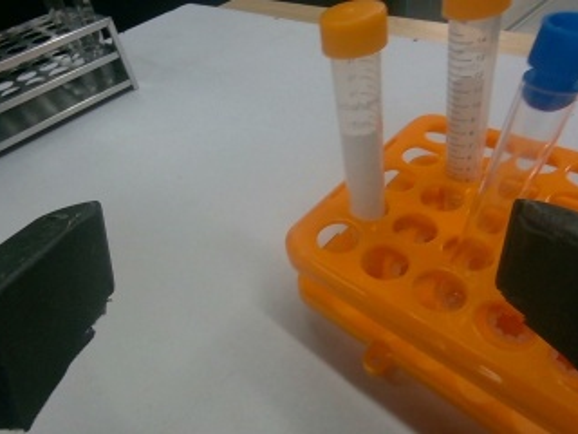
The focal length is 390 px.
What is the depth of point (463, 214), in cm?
16.2
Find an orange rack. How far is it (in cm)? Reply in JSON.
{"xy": [400, 283], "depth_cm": 14.3}
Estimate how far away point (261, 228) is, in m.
0.243
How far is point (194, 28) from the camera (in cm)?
53.3
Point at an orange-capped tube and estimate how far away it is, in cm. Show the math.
Pixel: (354, 22)
Edge pixels: (322, 31), (385, 27)
Size in pixels = √((385 - 322)² + (31 - 27)²) = 63 px
Actual size ≈ 1.9 cm
Distance = focal length · actual size / size in pixels = 390 · 1.9 / 63 = 11.8 cm
